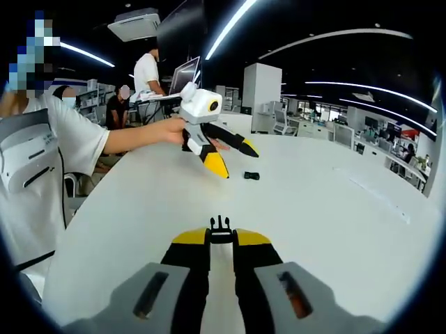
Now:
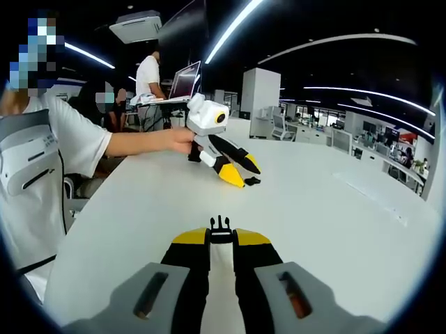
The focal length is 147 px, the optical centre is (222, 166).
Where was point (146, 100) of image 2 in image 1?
[146, 97]
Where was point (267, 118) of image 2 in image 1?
[269, 113]
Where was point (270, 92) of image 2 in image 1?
[271, 87]
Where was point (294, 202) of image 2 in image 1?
[294, 198]
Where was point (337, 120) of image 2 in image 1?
[339, 115]
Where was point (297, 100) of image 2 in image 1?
[299, 95]
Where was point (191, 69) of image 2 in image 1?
[191, 65]
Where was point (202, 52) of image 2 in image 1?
[202, 48]
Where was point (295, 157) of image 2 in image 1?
[296, 152]
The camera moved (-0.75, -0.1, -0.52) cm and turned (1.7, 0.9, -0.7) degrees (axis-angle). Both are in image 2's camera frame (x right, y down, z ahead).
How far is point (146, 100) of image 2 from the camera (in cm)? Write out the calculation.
Same point in image 1: (146, 97)
Lens distortion: too large to triangulate
Depth ≈ 69.3 cm
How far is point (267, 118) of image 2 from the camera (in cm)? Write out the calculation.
Same point in image 1: (269, 113)
Lens distortion: too large to triangulate
Depth ≈ 420.4 cm
